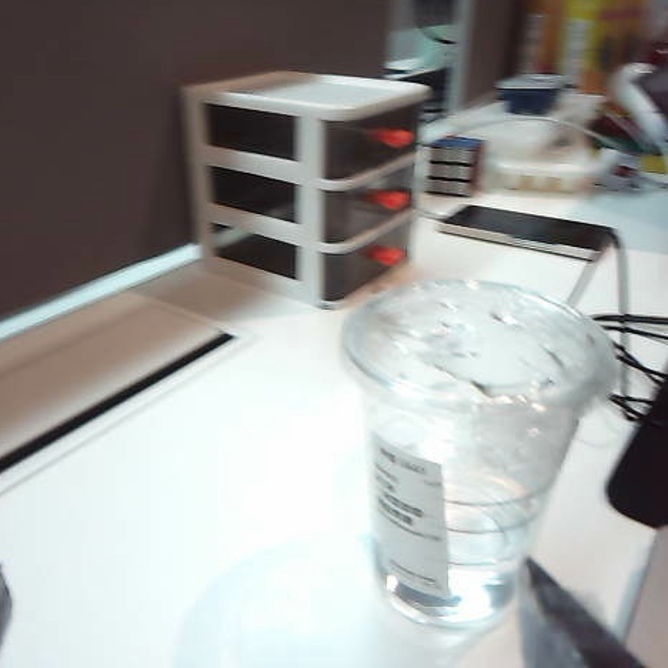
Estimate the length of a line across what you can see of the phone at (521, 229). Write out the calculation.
Physical size: about 15.9 cm
Edge pixels: (450, 217), (607, 245)
Size in pixels = sqrt((607 - 450)^2 + (245 - 217)^2) = 159 px
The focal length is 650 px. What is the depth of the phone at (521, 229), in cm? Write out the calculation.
Distance from the camera = focal length * physical size / size in pixels = 650 * 15.9 / 159 = 65.0 cm
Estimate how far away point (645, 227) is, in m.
0.684
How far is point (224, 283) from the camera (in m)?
0.572
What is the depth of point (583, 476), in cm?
34.6
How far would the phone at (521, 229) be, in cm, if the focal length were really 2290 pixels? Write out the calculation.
Distance from the camera = focal length * physical size / size in pixels = 2290 * 15.9 / 159 = 229.0 cm
